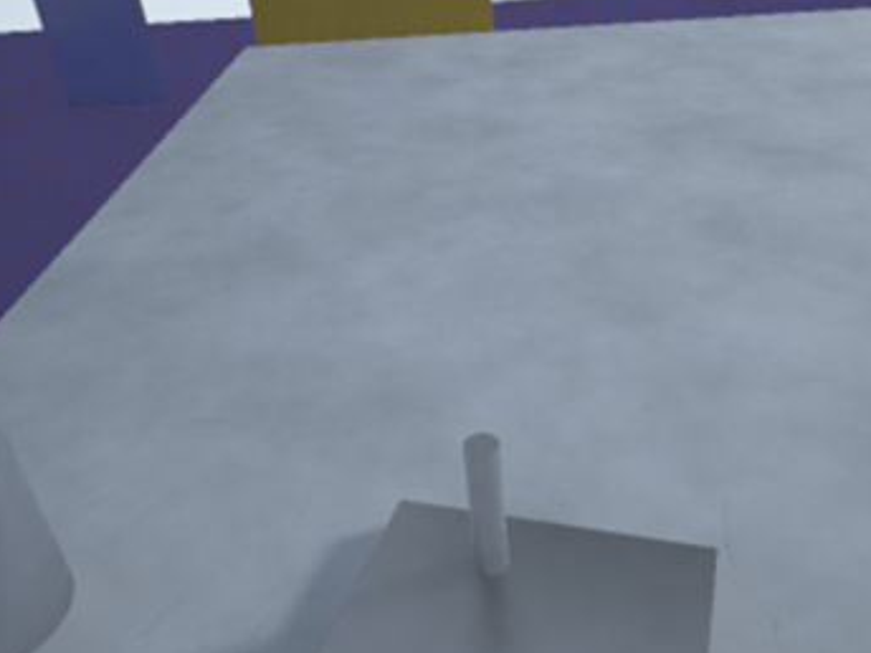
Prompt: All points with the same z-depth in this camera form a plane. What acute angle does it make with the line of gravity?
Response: around 31°

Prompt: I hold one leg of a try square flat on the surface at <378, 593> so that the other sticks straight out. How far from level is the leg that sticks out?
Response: around 90°

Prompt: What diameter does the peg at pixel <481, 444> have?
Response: around 0.8 centimeters

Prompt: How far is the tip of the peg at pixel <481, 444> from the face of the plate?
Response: around 3.7 centimeters

